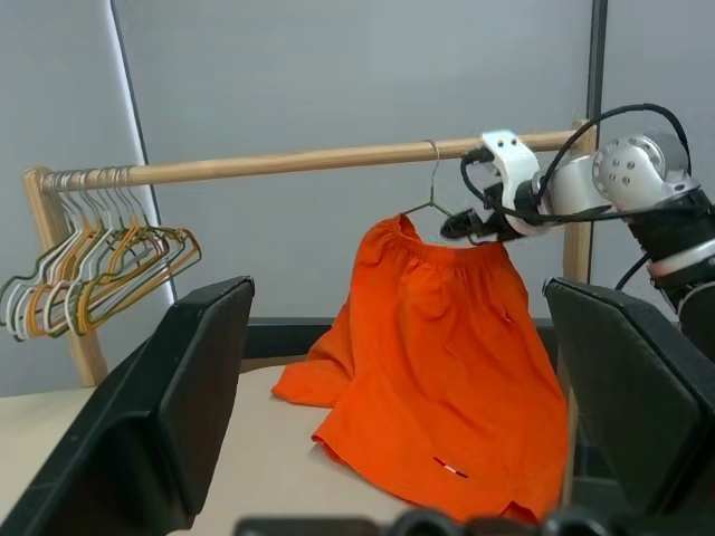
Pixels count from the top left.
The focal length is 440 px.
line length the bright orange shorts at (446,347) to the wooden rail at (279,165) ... 34 cm
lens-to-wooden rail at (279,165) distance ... 63 cm
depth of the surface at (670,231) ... 35 cm
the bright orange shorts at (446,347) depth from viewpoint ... 57 cm
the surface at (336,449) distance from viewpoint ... 47 cm
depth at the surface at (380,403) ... 52 cm
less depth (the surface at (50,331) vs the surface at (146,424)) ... the surface at (146,424)
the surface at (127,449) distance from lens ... 6 cm
